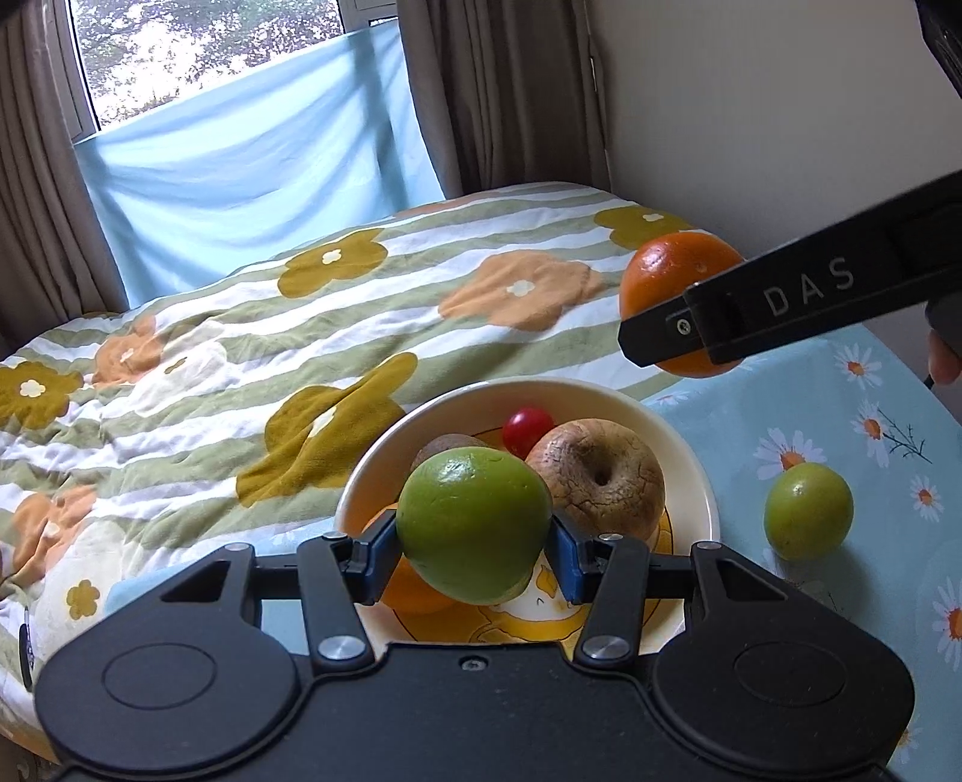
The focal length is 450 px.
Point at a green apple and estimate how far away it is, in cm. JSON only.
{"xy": [472, 509], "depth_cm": 12.2}
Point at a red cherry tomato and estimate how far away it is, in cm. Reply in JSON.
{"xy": [529, 424], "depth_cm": 26.7}
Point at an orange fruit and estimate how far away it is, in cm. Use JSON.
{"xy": [673, 261], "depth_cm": 14.2}
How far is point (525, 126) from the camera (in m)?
1.17
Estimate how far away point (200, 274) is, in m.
1.25
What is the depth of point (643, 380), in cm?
56.8
